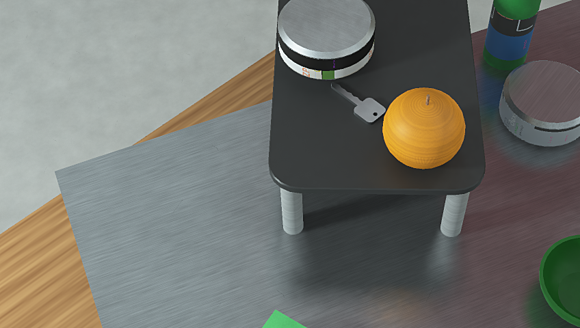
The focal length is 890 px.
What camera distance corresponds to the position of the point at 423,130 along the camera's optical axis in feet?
2.213

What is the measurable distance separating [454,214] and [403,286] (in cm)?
7.6

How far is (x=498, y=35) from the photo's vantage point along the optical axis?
2.861 ft

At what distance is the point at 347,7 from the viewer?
0.780 meters

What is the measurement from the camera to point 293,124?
0.751 meters

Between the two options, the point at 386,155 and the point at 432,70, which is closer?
the point at 386,155

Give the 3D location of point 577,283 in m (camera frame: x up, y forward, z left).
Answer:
(-0.102, 0.756, -0.244)

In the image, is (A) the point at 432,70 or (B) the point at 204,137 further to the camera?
(B) the point at 204,137

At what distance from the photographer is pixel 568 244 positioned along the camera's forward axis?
0.755 metres

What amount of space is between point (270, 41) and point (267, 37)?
11 mm

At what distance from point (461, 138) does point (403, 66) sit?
0.120 m

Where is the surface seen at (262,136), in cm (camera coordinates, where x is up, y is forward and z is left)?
(2.7, 86.5, 2.7)

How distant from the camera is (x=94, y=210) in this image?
32.34 inches

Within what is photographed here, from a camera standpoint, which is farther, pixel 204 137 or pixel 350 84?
pixel 204 137

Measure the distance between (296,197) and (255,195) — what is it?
83mm

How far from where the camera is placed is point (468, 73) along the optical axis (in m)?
0.777

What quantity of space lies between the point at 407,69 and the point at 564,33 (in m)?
0.243

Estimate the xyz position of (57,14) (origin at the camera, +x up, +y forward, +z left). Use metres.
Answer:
(0.309, 1.847, 0.480)

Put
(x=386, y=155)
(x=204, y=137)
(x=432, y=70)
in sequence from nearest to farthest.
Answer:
1. (x=386, y=155)
2. (x=432, y=70)
3. (x=204, y=137)

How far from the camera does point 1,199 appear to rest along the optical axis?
1580mm

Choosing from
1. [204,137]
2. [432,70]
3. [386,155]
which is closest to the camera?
[386,155]

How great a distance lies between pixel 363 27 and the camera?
765 mm

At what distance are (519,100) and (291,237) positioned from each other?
25.1 centimetres
